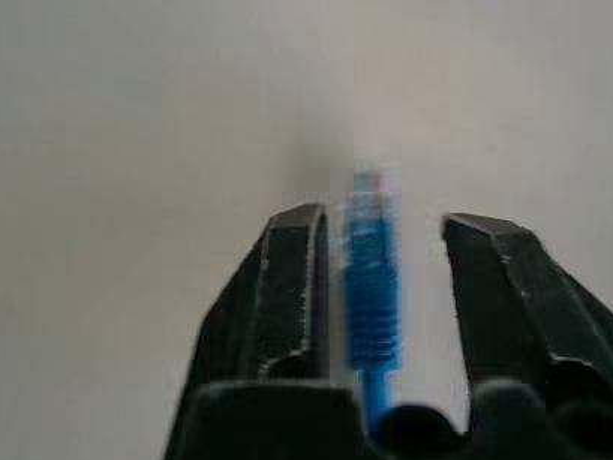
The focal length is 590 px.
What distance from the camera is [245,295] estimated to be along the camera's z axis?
75 mm

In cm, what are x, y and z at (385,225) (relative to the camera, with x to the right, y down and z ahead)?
(1.5, -0.1, 11.4)

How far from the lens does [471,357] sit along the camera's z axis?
80 millimetres

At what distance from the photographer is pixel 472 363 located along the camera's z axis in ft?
0.26

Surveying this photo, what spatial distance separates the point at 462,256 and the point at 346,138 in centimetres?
4.2

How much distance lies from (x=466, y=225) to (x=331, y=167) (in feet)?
0.11

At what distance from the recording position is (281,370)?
0.07 metres

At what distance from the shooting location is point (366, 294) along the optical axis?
110 mm

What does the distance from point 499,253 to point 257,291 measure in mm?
32

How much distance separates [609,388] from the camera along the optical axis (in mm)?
62

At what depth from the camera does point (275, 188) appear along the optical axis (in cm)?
12.0

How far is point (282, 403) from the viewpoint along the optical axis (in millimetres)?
60

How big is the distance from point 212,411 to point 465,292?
47 mm

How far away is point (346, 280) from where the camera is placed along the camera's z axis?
0.370 ft

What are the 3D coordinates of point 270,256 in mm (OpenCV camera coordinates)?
(-5, 4, 84)

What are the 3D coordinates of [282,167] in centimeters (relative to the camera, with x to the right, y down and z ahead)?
(-0.5, -1.3, 12.2)
